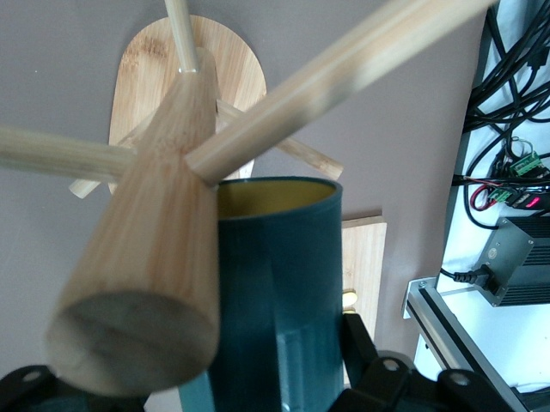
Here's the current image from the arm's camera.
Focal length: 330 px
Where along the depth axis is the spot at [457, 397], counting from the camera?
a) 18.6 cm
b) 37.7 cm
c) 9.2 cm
c)
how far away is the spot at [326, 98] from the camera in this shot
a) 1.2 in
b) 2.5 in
b)
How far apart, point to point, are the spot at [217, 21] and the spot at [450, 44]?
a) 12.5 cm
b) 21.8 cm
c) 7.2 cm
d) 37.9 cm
b)
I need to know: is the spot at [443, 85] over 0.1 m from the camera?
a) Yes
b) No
a)
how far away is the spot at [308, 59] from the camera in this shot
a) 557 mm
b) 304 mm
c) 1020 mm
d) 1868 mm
b)
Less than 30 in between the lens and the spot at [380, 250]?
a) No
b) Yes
b)
